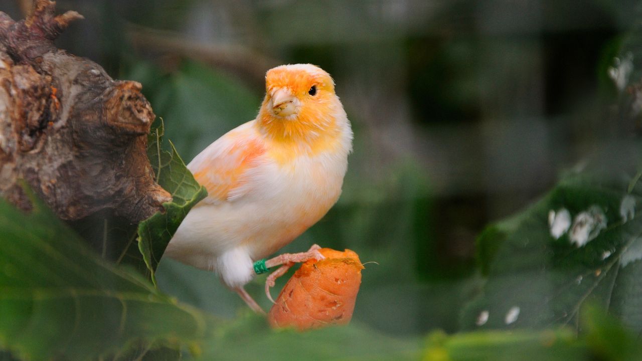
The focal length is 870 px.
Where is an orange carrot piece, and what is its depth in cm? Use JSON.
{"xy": [319, 292], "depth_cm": 31.0}
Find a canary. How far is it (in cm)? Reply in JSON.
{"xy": [267, 180], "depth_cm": 32.9}
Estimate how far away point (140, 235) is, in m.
0.291
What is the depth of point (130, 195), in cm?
29.7
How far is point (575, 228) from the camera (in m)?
0.396
